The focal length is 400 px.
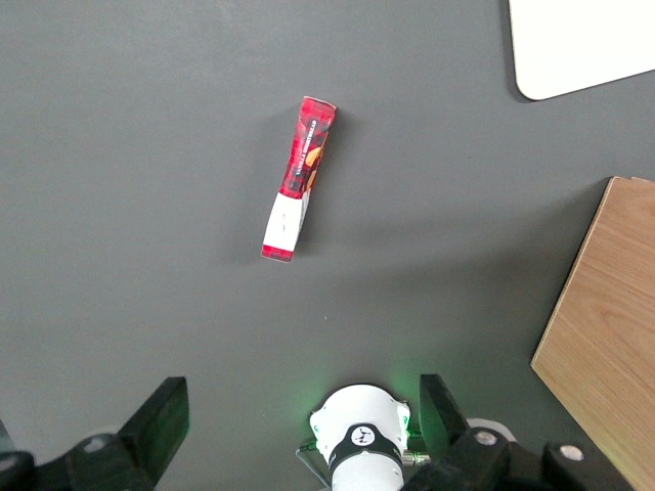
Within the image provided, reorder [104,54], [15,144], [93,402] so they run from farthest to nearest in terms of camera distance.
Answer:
[93,402]
[15,144]
[104,54]

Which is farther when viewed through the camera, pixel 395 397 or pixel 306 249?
pixel 395 397

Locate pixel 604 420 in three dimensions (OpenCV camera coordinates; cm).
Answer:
(36.5, 22.7, 52.6)

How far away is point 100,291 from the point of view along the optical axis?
2.153 feet

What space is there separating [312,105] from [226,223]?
9.60 inches

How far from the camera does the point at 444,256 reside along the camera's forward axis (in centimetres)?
64.3

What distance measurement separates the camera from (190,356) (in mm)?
702

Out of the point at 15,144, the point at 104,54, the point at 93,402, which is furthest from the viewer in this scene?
the point at 93,402

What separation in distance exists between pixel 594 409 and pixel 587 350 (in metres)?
0.081

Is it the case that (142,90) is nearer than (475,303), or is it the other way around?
(142,90)

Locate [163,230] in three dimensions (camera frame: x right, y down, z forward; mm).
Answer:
(-262, -32, 622)

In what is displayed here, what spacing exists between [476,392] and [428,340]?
15.2 centimetres

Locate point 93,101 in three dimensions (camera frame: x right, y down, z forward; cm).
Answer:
(-33.4, -21.1, 55.7)

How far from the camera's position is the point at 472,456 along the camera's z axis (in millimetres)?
96

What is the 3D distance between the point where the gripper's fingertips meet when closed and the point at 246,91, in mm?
491

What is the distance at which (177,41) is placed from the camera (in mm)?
532

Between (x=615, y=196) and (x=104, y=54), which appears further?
(x=615, y=196)

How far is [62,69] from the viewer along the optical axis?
0.542 m

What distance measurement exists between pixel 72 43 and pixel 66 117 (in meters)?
0.098

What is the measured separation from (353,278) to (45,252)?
1.630 feet

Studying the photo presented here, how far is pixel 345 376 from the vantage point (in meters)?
0.721

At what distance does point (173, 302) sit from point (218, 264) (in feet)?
0.350

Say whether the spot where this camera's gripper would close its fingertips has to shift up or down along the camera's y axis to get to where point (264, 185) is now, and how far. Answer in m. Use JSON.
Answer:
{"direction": "up", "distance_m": 0.151}

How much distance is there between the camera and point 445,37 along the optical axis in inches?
21.05

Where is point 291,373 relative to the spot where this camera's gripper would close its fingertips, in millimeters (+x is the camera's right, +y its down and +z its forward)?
(-59, 170, 554)

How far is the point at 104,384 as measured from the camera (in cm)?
72.1

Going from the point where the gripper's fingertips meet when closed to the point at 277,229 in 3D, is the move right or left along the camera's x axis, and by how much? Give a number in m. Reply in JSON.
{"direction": "left", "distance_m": 0.056}
